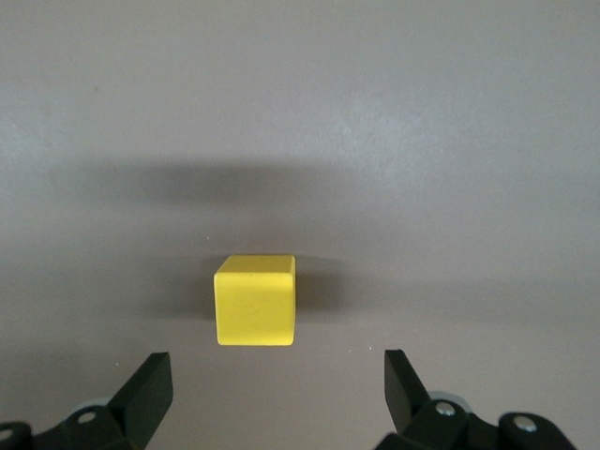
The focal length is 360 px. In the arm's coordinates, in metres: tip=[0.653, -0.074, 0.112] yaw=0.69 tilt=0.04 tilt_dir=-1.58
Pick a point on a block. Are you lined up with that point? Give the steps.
Block: at (255, 300)
Going straight down, the gripper lands at: (287, 301)
Gap right in the picture ≈ -0.021 m
Gap up in the picture ≈ 0.001 m
Picture right, in the arm's axes = (cos(yaw), sin(yaw)) = (cos(0.69), sin(0.69)) = (0.771, 0.637)
Picture up, in the arm's axes = (-sin(yaw), cos(yaw)) = (-0.637, 0.771)
Move = gap right · picture right + gap up · picture up = -0.021 · (0.771, 0.637) + 0.001 · (-0.637, 0.771) = (-0.017, -0.013) m
New position = tip + move = (0.653, -0.074) + (-0.017, -0.013) = (0.636, -0.087) m
Distance to move = √((-0.017)² + (-0.013)²) = 0.021 m
Lined up (within 0.02 m)? 0.021 ≥ 0.02, so no
